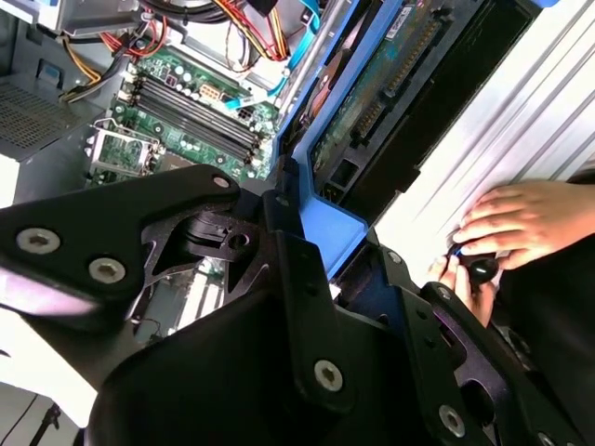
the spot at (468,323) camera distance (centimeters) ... 10.8
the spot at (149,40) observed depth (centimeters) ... 35.8
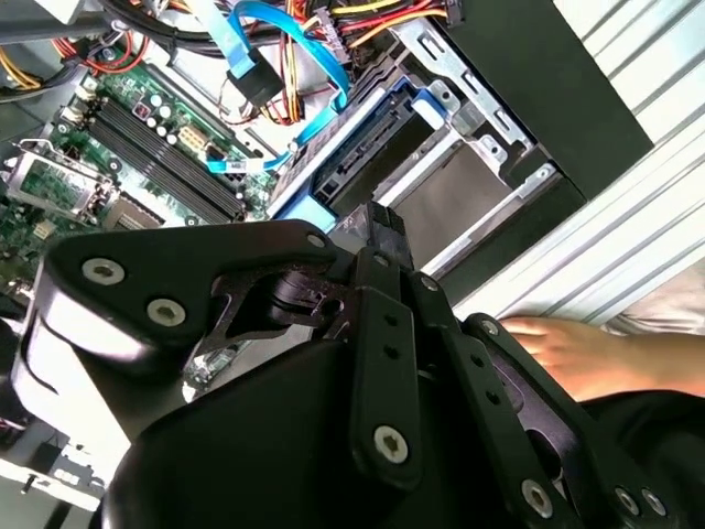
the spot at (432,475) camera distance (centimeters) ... 7.2
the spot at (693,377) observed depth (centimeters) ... 44.9
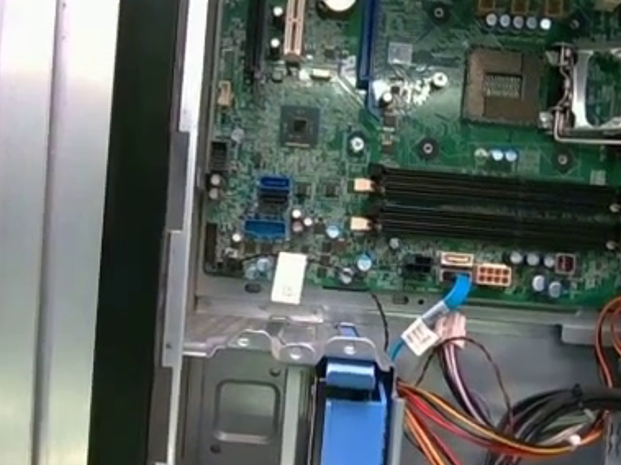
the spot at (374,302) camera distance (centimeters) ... 36.2
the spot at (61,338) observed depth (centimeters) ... 37.8
